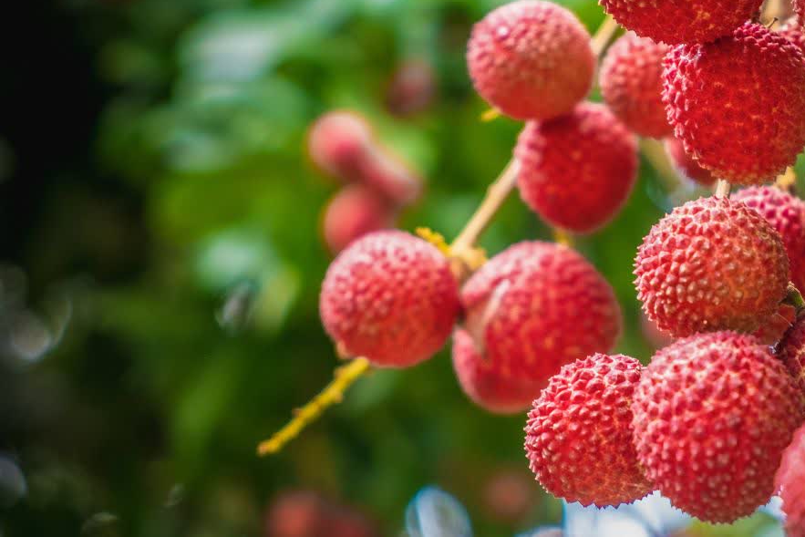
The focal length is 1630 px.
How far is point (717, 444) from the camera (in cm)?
29.8
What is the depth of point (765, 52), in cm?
34.2
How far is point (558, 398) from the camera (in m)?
0.336
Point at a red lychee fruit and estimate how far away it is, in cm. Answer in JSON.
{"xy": [715, 424], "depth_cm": 30.0}
